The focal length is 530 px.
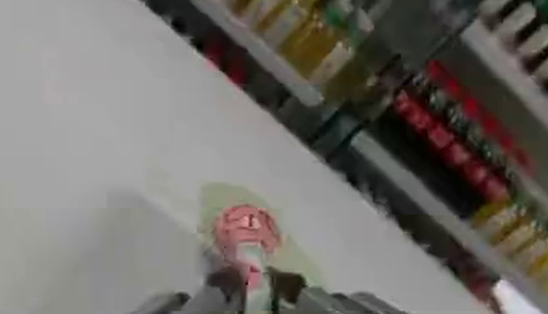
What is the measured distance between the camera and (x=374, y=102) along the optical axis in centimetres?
118.9

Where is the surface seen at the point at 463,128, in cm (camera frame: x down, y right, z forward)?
(-7.3, 46.8, 137.6)

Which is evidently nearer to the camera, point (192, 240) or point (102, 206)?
point (102, 206)

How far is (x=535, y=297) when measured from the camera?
1.53 m

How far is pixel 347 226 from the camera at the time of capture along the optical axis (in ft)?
1.65

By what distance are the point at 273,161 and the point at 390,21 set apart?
2.873 ft

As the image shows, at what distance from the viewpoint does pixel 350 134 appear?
126.8 cm

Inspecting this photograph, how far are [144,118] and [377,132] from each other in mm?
1076

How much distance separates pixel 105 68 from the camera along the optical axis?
0.35m

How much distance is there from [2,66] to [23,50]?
29 mm

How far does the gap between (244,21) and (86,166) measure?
102.5 cm

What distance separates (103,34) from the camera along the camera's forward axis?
1.287 ft

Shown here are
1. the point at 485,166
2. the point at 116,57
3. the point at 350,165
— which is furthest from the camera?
the point at 350,165

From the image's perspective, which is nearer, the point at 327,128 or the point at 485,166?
the point at 327,128

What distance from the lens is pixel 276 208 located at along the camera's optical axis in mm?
404

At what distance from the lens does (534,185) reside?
1469 millimetres

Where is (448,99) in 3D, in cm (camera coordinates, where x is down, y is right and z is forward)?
(-14.3, 42.6, 135.3)

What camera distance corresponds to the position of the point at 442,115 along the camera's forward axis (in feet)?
4.47

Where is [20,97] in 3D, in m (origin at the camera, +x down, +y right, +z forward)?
(-0.030, -0.127, 0.254)

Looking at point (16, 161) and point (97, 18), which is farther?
point (97, 18)

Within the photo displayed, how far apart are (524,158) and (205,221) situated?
131.6 cm

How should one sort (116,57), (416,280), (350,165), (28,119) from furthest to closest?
1. (350,165)
2. (416,280)
3. (116,57)
4. (28,119)

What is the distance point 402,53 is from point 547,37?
1.311ft
